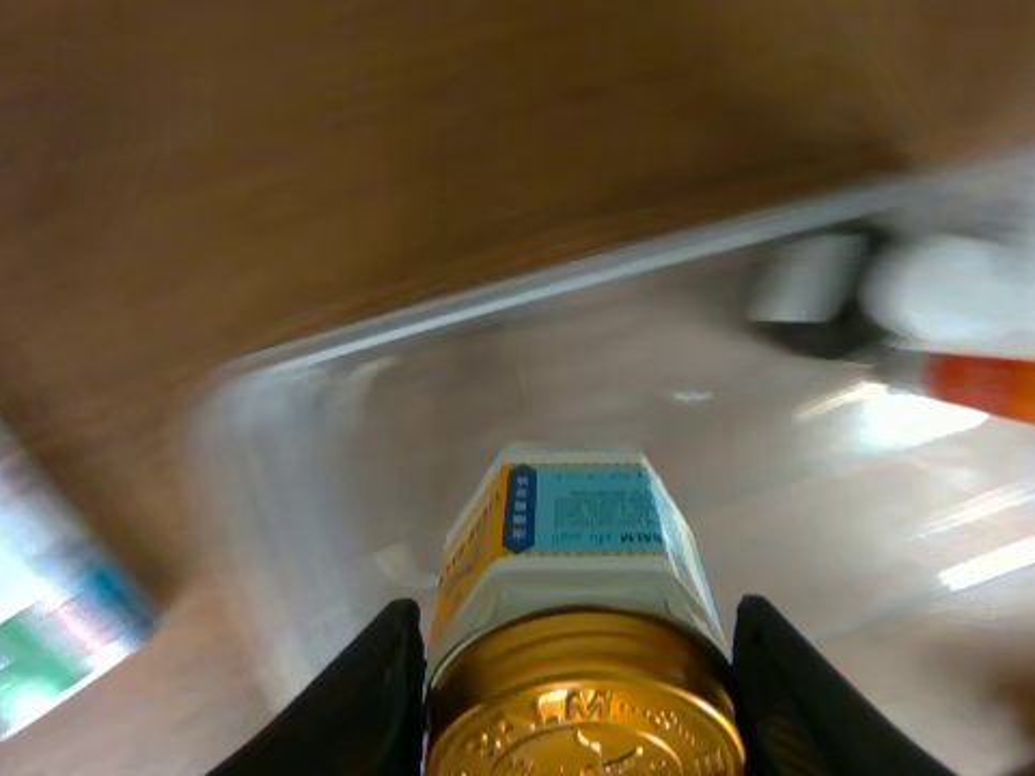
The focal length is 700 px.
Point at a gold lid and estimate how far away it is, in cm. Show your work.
Position in the image: (581, 693)
Edge pixels: (432, 693), (725, 693)
Span in pixels = 725 − 432 = 293 px
Real span ≈ 3.3 cm
Depth = focal length × real span / span in pixels = 700 × 3.3 / 293 = 7.9 cm
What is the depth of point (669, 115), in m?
0.295
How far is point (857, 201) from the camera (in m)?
0.313
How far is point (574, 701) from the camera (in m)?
0.074
